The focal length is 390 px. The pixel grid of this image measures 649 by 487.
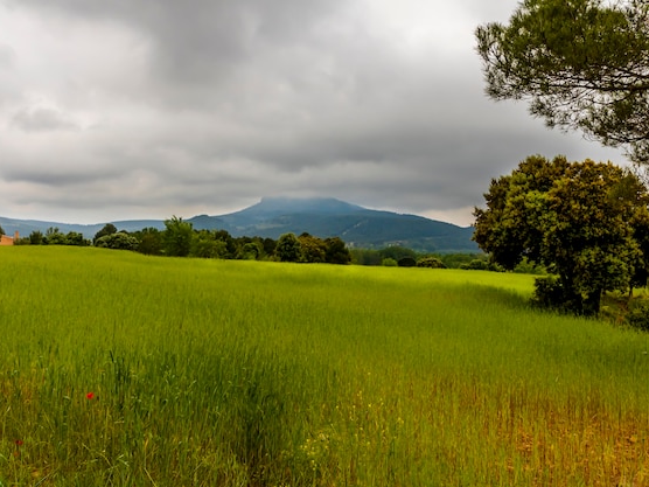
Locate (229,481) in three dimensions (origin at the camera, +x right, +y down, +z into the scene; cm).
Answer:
(-84, 210, 342)

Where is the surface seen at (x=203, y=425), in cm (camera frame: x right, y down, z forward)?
(-126, 191, 406)

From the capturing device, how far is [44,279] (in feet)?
43.5

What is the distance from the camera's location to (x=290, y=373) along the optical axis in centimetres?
563

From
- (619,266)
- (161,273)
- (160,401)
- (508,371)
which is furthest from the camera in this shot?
(161,273)

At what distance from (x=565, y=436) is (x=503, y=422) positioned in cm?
77

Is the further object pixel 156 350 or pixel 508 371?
pixel 508 371

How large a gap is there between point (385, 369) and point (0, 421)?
5.15m

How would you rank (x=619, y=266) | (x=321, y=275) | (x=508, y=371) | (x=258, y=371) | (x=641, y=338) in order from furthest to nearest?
(x=321, y=275)
(x=619, y=266)
(x=641, y=338)
(x=508, y=371)
(x=258, y=371)

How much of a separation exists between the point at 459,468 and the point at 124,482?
3006 millimetres

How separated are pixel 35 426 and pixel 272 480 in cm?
239

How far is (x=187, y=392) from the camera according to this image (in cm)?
419

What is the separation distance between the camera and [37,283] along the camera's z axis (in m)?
12.1

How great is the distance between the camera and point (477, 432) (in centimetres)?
456

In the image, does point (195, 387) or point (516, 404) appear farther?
point (516, 404)

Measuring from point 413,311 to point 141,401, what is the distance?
10544mm

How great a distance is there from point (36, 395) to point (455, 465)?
4574mm

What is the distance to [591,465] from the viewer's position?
164 inches

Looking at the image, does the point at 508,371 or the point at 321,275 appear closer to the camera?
the point at 508,371

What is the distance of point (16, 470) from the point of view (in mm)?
3256

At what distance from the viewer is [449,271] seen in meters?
38.9

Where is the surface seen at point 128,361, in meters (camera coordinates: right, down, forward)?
(-2.56, 1.54, 5.06)

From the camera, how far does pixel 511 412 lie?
567cm
